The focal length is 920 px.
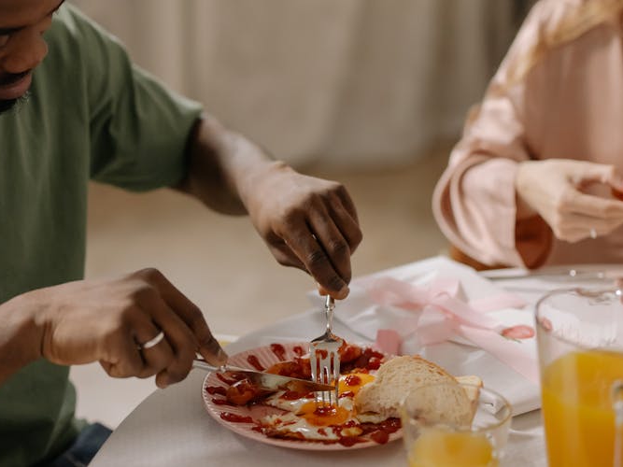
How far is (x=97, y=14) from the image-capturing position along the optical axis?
338 cm

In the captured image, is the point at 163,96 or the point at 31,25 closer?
the point at 31,25

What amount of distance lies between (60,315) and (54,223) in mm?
446

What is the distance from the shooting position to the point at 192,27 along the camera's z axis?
11.7ft

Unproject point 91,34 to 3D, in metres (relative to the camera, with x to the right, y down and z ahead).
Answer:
(-0.32, -0.29, 1.34)

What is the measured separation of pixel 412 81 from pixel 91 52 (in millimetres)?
2682

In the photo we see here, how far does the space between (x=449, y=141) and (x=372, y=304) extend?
9.56ft

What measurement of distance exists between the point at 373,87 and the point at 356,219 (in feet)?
9.30

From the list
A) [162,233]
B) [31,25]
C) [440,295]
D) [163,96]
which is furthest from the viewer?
[162,233]

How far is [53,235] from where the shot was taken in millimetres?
1271

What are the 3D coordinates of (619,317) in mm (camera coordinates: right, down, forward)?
(282, 76, 842)

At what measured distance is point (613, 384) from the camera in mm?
721

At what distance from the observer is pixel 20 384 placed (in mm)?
1189

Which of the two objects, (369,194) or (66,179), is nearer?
(66,179)

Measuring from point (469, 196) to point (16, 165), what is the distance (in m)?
0.72

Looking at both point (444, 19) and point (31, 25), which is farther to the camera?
point (444, 19)

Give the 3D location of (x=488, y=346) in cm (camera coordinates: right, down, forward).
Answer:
(21, 13, 108)

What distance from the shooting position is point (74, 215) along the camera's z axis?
1.29 m

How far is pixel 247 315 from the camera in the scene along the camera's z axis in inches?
113

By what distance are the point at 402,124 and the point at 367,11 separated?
49 cm

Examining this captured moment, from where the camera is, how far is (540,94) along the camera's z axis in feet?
5.10

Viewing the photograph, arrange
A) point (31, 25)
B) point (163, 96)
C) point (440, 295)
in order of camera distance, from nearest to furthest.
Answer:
point (31, 25), point (440, 295), point (163, 96)

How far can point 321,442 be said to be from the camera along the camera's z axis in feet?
2.83
